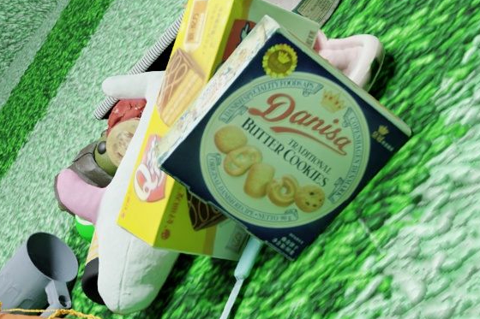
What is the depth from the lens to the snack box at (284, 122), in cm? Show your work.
Edges: (209, 80), (353, 198)
Real size across the line of sight: about 14.8 cm
Size in pixels = sqrt((353 - 209)^2 + (198 - 80)^2) = 186 px
Focal length: about 790 px
Depth = focal length * real size / size in pixels = 790 * 14.8 / 186 = 62.9 cm
